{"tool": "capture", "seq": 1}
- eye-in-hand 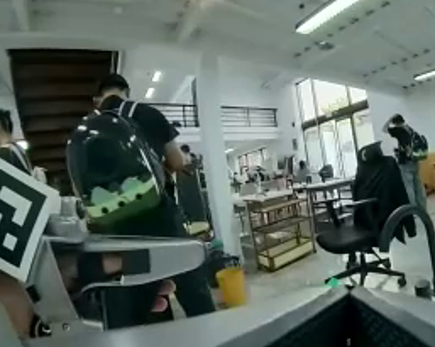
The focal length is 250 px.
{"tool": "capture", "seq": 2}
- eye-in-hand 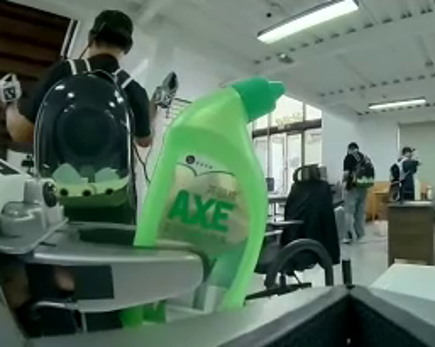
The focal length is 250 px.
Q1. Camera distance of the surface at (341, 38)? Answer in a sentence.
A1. The surface at (341, 38) sits about 2.69 metres away.

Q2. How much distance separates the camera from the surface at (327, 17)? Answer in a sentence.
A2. It's roughly 1.98 metres from the lens.

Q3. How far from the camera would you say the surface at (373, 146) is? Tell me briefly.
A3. Close to 4.40 metres.

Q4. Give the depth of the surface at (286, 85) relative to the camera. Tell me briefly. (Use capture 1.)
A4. About 4.99 metres.

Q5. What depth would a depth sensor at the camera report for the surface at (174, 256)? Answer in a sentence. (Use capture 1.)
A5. The camera is 0.21 metres from the surface at (174, 256).

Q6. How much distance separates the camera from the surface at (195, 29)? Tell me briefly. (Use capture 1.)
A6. Approximately 3.18 metres.

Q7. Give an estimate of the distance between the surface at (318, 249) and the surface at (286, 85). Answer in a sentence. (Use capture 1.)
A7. They're about 3.52 metres apart.

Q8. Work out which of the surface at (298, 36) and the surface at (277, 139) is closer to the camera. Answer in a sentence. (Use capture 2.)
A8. Pretty sure it's the surface at (298, 36).

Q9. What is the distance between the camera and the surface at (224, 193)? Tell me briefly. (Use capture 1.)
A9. 3.21 metres, roughly.

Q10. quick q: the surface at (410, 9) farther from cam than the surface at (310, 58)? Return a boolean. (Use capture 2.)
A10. false

